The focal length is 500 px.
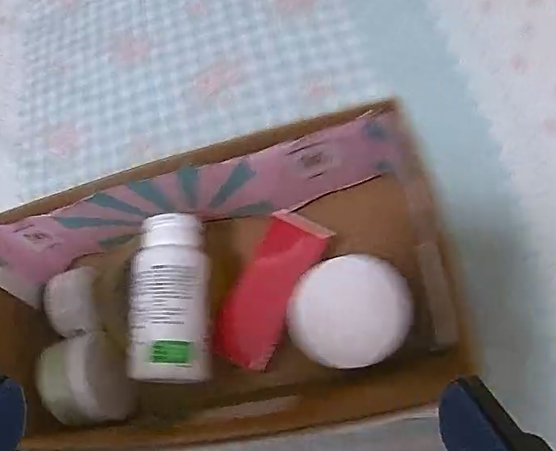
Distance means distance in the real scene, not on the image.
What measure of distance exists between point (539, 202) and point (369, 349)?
0.18m

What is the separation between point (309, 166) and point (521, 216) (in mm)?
172

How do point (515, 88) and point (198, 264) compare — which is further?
point (515, 88)

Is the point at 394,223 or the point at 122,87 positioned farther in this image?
the point at 122,87

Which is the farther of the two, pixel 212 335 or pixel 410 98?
pixel 410 98

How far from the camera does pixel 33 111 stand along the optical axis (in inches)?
19.96

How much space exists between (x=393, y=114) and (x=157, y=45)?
0.29 m

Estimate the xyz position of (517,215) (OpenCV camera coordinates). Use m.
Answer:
(0.187, -0.008, 0.351)

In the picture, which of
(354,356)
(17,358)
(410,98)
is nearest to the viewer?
(354,356)

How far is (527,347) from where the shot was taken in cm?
32.3

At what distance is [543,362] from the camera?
12.48 inches

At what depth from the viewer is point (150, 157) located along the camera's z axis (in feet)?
1.46

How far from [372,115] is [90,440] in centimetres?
27.9

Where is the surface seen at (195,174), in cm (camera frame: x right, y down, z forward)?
(-5.5, -3.4, 33.0)

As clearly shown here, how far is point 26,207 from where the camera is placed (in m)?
0.34

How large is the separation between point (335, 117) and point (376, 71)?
0.457 ft

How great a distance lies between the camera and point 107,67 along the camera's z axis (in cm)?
49.2

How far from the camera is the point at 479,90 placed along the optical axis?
0.38m

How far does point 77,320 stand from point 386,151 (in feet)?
0.88

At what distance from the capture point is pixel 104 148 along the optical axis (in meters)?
0.46

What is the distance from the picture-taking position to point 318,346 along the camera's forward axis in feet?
1.00

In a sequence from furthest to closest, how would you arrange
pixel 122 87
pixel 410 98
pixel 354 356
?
1. pixel 122 87
2. pixel 410 98
3. pixel 354 356

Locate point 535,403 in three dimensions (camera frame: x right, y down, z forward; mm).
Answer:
(192, 128, 309)
